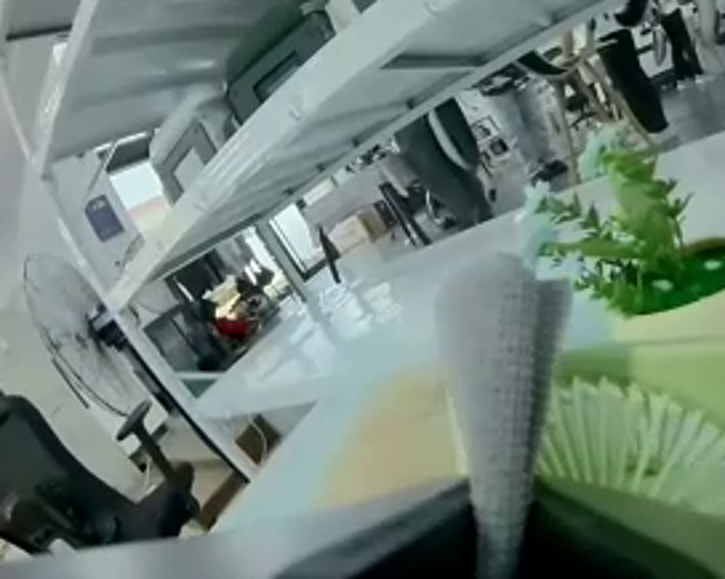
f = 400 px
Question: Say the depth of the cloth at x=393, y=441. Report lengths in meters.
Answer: In this image, the depth of the cloth at x=393, y=441 is roughly 0.317 meters.

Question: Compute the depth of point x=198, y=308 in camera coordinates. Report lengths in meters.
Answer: The z-distance from the camera to point x=198, y=308 is 4.345 meters.

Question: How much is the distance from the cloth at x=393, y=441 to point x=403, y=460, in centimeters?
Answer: A straight line from the cloth at x=393, y=441 to point x=403, y=460 would be 3.2 centimeters long.

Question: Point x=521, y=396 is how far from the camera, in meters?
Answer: Relative to the camera, point x=521, y=396 sits at a depth of 0.086 meters.

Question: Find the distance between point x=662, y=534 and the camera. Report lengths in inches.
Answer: Point x=662, y=534 sits 2.2 inches from the camera.

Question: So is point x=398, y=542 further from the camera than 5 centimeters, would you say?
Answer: Yes

